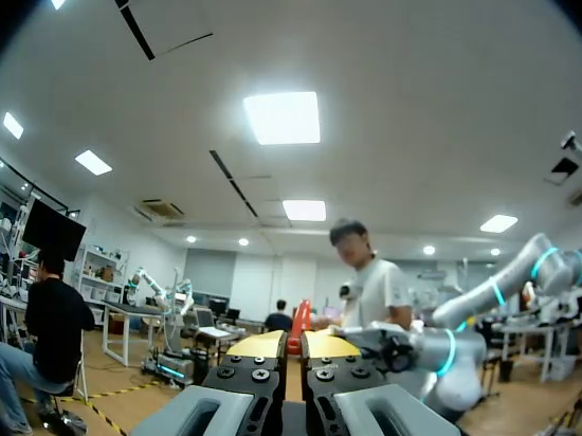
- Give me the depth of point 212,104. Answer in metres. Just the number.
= 1.709
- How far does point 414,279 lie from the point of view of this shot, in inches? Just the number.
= 177.4
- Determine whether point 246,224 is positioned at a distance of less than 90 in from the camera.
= nope
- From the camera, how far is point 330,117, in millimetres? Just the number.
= 1802
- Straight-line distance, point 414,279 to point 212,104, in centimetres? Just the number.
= 512.3
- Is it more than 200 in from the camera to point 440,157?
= nope
